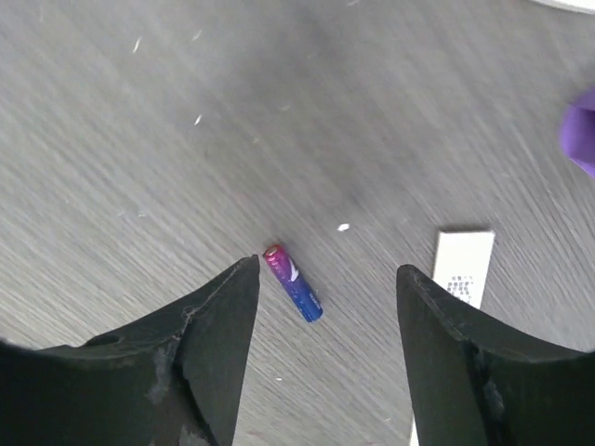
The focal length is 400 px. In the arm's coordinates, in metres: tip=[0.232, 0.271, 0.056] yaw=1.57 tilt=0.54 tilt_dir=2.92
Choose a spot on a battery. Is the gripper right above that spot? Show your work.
Battery: at (284, 268)
Spot straight below the gripper: (314, 225)
Error right in the image ~ -0.015 m
Error up in the image ~ -0.019 m
Image right, in the arm's axes = (cos(yaw), sin(yaw)) = (cos(1.57), sin(1.57)) = (0.001, 1.000)
Image up, in the arm's axes = (-sin(yaw), cos(yaw)) = (-1.000, 0.001)
Move = error right * image right + error up * image up = -0.015 * (0.001, 1.000) + (-0.019) * (-1.000, 0.001) = (0.019, -0.015) m
Goal = tip + move = (0.232, 0.271) + (0.019, -0.015) = (0.251, 0.256) m
Distance to move = sqrt(0.019**2 + (-0.015)**2) = 0.024 m
Lined up (within 0.02 m)? 0.024 >= 0.02, so no
